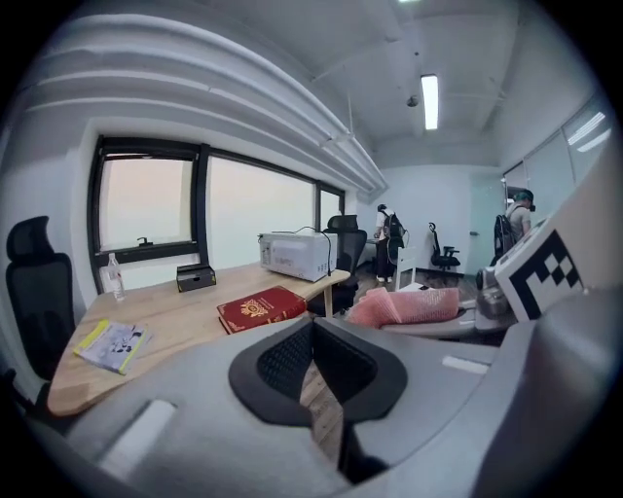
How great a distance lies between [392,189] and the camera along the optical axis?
320.0 cm

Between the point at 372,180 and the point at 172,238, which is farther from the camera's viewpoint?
the point at 372,180

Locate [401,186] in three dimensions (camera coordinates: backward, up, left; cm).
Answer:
(-305.6, 145.5, -219.8)

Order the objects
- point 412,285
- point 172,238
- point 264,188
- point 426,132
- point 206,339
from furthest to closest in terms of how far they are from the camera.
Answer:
point 426,132 > point 264,188 > point 412,285 > point 172,238 > point 206,339

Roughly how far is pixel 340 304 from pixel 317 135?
1.68m

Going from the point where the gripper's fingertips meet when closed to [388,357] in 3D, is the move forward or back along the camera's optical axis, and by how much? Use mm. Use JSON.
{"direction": "back", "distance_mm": 59}

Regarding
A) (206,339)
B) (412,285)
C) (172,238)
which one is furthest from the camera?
(412,285)

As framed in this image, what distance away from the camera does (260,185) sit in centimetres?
159.7

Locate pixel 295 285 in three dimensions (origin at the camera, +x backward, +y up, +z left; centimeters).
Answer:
(-75.7, -20.5, 7.7)

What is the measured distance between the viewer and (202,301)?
0.54 meters

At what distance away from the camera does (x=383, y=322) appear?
14.1 centimetres

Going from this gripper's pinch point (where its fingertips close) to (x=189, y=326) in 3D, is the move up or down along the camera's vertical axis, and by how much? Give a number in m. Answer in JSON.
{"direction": "down", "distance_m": 0.213}

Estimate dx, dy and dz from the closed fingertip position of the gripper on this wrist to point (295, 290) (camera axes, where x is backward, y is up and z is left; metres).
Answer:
(-0.591, -0.161, 0.079)

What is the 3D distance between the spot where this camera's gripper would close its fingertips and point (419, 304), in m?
0.10

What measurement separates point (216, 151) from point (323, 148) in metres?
1.20

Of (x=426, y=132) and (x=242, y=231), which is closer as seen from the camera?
(x=242, y=231)

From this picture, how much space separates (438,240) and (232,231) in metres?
3.81

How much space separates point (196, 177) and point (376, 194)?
3.74 metres

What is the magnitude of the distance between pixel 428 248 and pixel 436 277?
668mm

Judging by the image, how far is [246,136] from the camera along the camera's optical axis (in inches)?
41.11

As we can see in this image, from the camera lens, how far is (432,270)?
273.8 centimetres

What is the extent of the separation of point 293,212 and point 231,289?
1563 millimetres

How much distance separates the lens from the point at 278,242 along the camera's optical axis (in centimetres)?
85.1

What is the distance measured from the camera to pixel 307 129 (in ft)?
4.04

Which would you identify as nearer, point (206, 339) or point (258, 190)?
point (206, 339)

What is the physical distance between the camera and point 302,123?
1122 mm

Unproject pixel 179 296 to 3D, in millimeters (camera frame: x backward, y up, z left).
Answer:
(-547, -238, 623)
